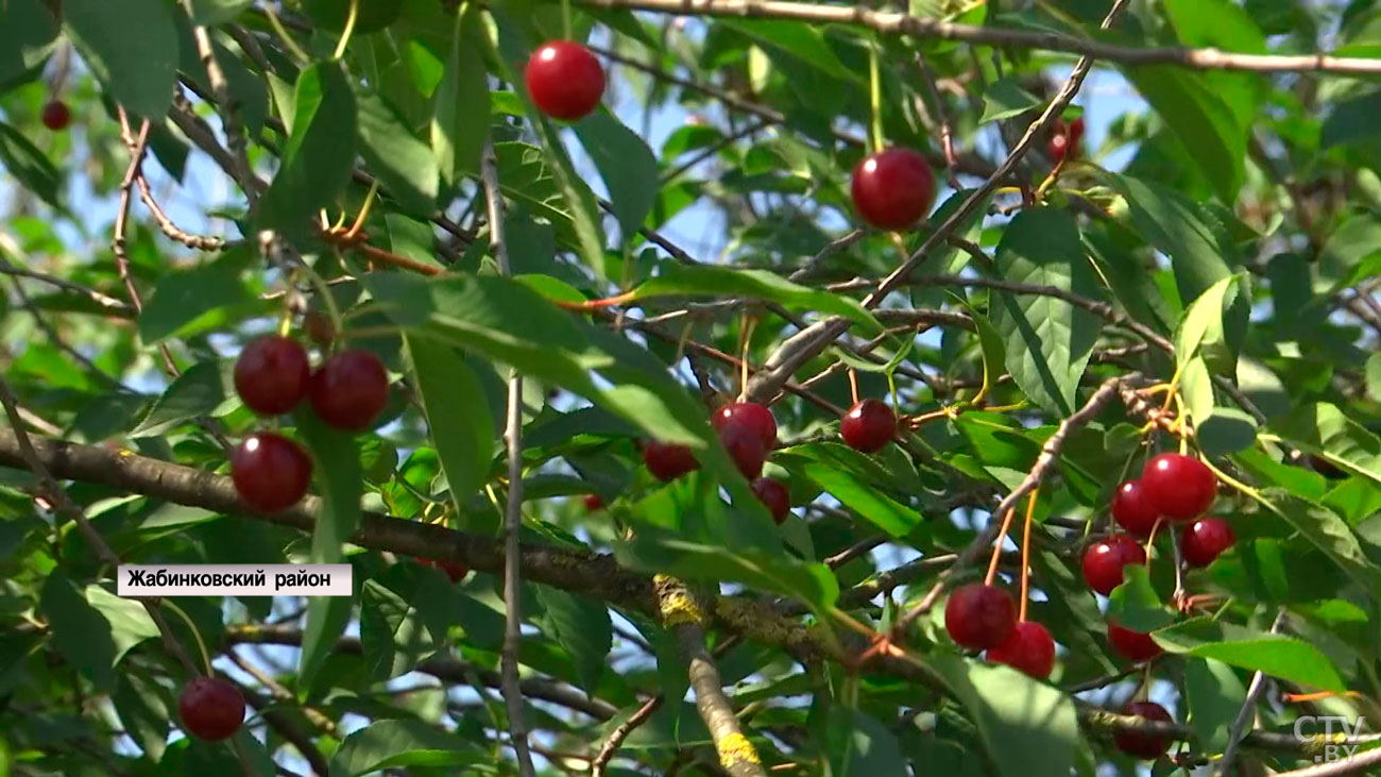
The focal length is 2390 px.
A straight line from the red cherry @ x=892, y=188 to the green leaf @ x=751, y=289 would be 5.1 cm long.
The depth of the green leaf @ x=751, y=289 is 52.5 cm.
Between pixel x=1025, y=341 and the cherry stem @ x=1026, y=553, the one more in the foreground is the cherry stem @ x=1026, y=553.
